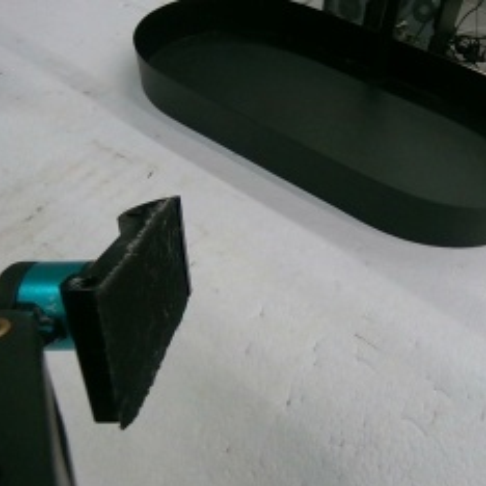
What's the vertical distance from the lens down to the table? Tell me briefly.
It's 17.1 cm up.

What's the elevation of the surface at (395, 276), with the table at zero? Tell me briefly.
Its height is 0.0 cm.

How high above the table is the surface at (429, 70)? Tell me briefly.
It's 2.1 cm up.

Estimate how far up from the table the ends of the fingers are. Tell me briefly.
The drop is 8.4 cm.

